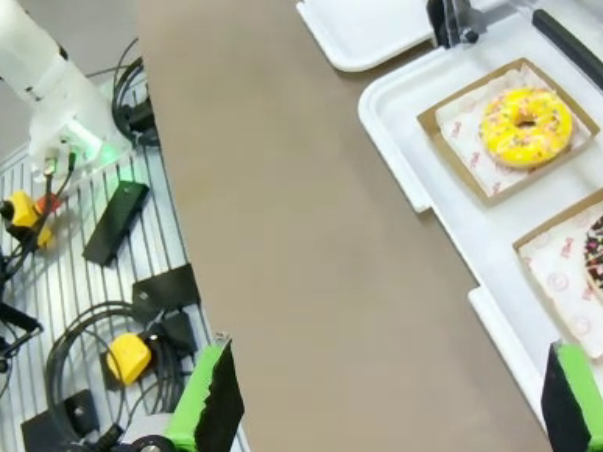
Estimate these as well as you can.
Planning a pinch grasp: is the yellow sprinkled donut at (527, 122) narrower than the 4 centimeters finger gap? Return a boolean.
False
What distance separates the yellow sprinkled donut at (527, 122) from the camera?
It's 548 millimeters away.
